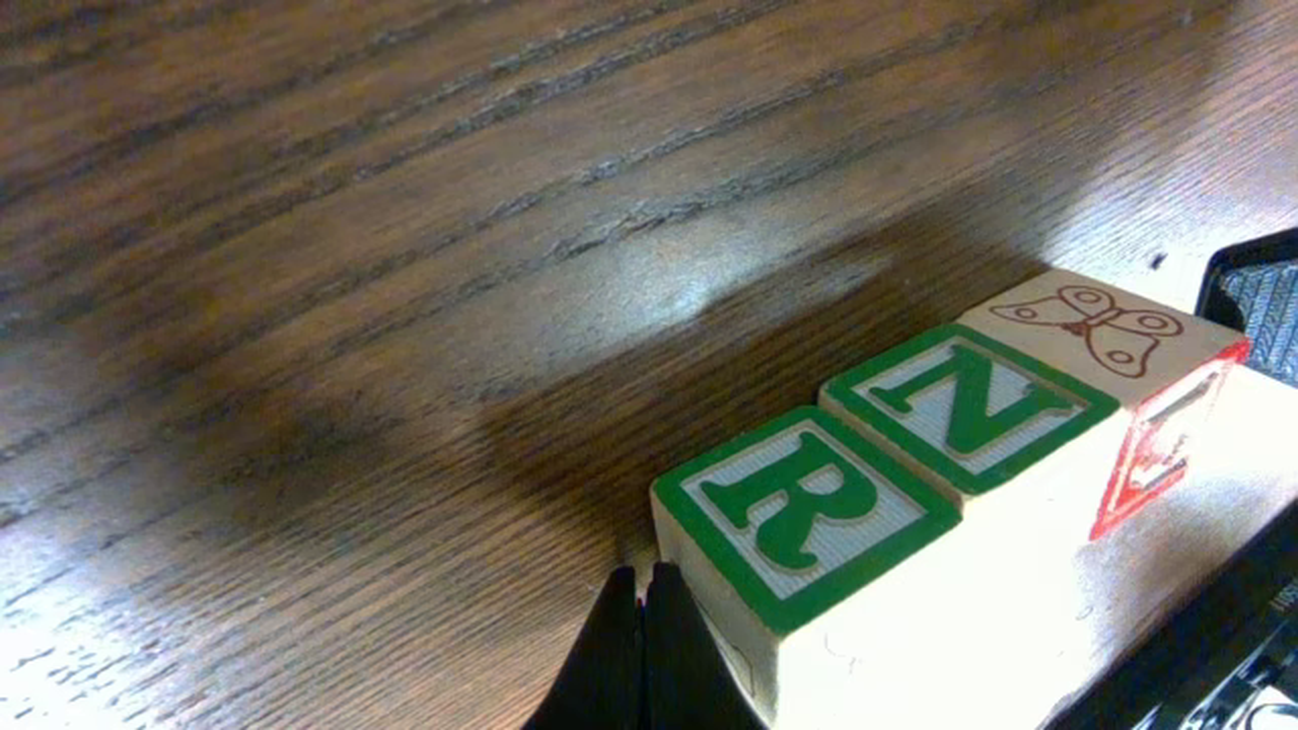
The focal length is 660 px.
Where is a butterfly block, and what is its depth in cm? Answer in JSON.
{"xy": [1142, 351], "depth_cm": 9.9}
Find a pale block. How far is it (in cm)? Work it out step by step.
Pixel: (998, 426)
Edges: (856, 369), (1103, 488)
Apparent span = √((1103 - 856)² + (488 - 369)²) = 274 px
Physical span ≈ 3.9 cm
Distance from the camera = focal length × physical span / apparent span = 660 × 3.9 / 274 = 9.4 cm
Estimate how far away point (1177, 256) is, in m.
0.15
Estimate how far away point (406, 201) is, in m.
0.06
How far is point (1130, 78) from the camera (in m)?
0.11
